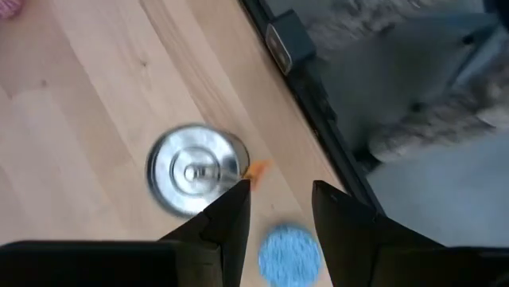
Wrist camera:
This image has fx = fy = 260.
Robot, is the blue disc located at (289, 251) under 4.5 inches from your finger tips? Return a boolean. false
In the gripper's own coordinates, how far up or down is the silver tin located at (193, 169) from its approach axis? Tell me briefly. The gripper should go 1.3 inches down.
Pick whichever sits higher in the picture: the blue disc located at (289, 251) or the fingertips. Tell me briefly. In the picture, the fingertips appear higher than the blue disc located at (289, 251).
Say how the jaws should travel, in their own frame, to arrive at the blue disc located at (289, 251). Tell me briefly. Go 0.8 inches right, 4.9 inches down and 4.0 inches forward.
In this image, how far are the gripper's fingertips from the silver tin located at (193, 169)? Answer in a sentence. The gap from the gripper tips to the silver tin located at (193, 169) is around 4.5 inches.
